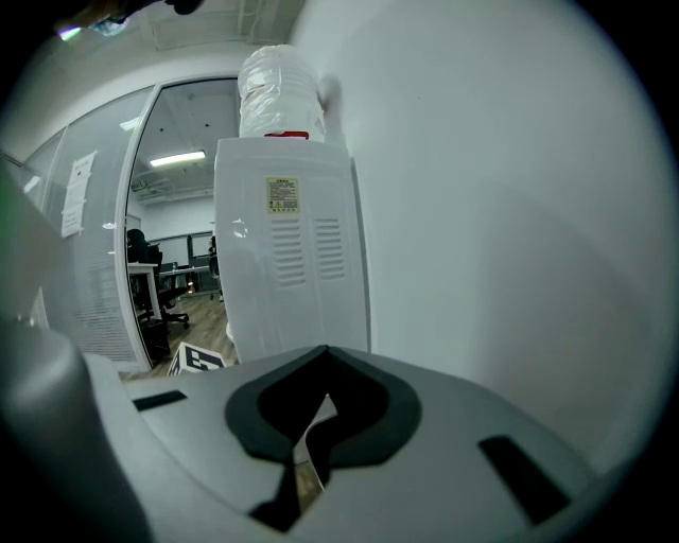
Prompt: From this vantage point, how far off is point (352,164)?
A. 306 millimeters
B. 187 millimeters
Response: A

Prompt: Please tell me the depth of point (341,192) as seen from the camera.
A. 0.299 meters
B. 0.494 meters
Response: A

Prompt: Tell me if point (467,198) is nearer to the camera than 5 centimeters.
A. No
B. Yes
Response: A

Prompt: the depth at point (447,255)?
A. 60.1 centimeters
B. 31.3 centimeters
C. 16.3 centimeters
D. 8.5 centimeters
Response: C

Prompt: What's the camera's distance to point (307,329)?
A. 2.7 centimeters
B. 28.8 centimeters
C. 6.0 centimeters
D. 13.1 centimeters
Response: B

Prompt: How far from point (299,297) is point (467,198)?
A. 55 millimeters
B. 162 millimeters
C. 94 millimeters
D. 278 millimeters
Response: D

